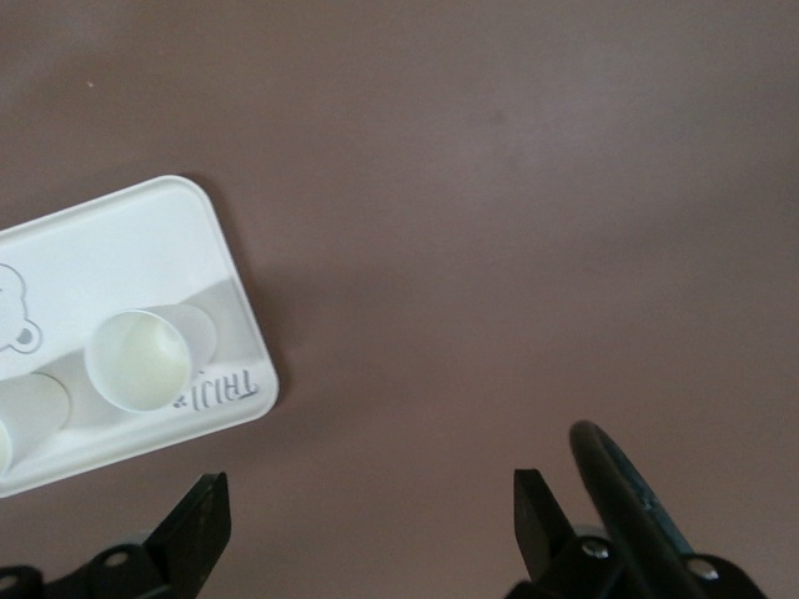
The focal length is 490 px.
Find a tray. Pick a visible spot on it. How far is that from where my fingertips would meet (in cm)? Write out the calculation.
Where the fingertips would meet: at (370, 477), depth ~ 16.4 cm
Tray: at (112, 250), depth ~ 41.1 cm
Ahead = object depth - fingertip depth = 41.1 - 16.4 = 24.7 cm
Right of the fingertips ~ -23.7 cm
Down from the fingertips ~ -10.4 cm
Distance = sqrt(ahead**2 + right**2 + down**2) = sqrt(24.7**2 + (-23.7)**2 + (-10.4)**2) = 35.8 cm
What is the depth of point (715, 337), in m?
0.42
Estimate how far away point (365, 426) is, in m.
0.44
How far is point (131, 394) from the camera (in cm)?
36.1
